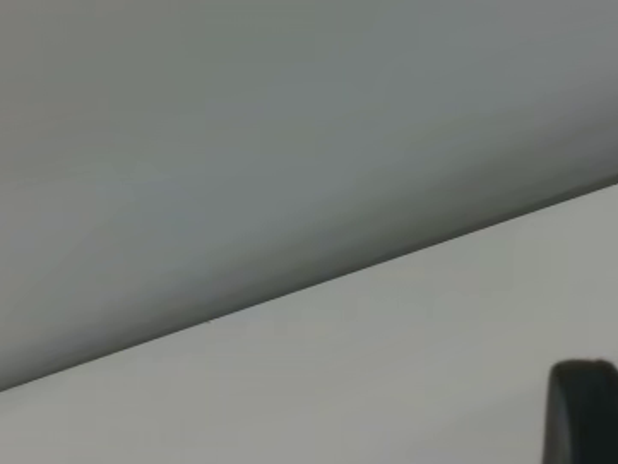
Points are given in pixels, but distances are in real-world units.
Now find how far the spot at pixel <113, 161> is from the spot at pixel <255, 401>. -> 13.1 centimeters.
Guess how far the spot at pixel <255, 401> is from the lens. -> 49.9 centimeters.
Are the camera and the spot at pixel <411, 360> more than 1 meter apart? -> Nope.
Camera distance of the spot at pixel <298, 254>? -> 55.1 centimeters.
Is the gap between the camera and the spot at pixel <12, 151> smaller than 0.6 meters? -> Yep.
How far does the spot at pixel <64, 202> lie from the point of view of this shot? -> 48.4 centimeters.
